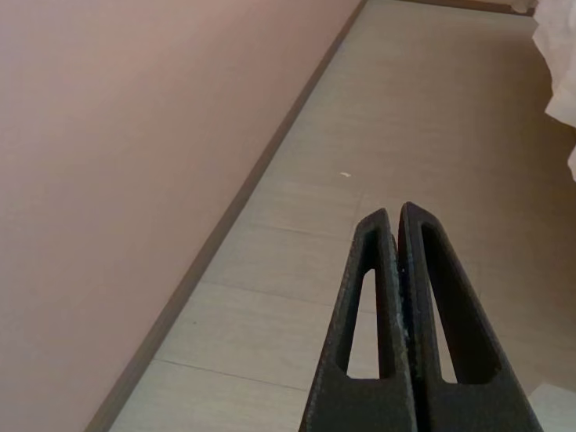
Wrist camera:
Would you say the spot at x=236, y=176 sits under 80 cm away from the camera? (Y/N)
N.
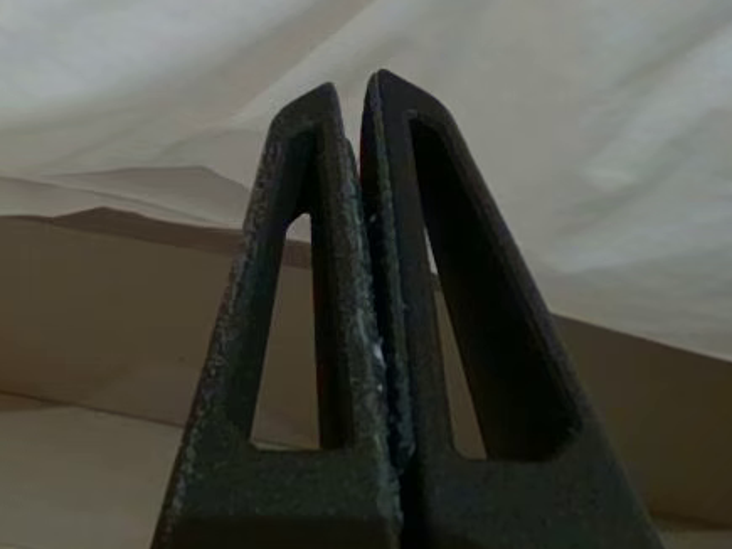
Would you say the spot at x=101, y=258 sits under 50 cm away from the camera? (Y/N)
N.
